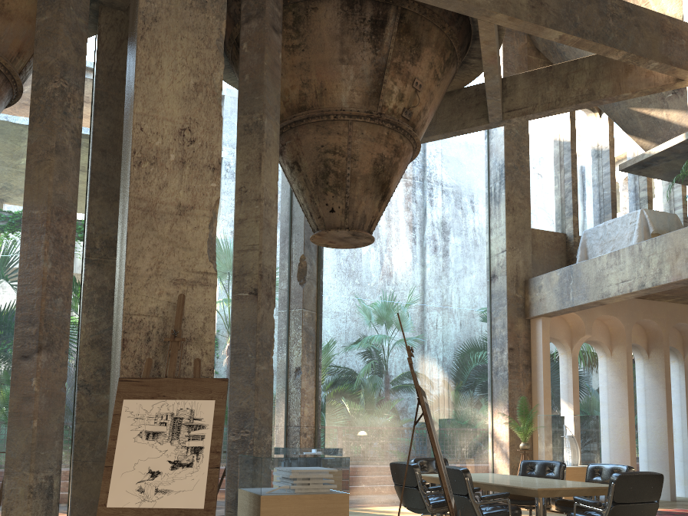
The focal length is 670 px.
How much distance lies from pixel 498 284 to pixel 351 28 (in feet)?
19.8

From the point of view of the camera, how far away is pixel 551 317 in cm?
1199

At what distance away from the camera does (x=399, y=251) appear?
54376 mm

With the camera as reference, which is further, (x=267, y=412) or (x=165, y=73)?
(x=267, y=412)

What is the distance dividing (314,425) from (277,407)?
2897 cm

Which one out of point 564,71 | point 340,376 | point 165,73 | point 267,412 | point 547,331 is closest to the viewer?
point 165,73

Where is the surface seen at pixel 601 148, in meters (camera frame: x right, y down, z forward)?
(5.20, -2.18, 13.92)

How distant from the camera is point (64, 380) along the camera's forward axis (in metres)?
5.78

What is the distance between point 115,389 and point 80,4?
379 cm

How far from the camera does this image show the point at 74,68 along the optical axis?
21.0 feet

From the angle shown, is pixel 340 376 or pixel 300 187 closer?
pixel 300 187

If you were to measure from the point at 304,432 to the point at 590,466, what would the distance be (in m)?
4.54

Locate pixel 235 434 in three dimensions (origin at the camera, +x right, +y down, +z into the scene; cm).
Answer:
(-102, 164, 617)

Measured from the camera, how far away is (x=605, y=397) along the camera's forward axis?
4754 centimetres

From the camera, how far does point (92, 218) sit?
26.5ft

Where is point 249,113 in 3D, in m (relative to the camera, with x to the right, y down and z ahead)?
(-0.93, -1.41, 6.97)

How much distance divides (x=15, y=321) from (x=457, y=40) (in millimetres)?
6043

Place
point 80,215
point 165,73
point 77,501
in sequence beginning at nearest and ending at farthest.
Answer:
point 165,73 < point 77,501 < point 80,215

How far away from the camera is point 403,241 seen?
178 ft

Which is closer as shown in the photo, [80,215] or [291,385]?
[291,385]

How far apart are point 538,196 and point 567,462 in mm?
24528

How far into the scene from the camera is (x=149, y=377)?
4233 mm

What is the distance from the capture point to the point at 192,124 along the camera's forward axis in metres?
5.07
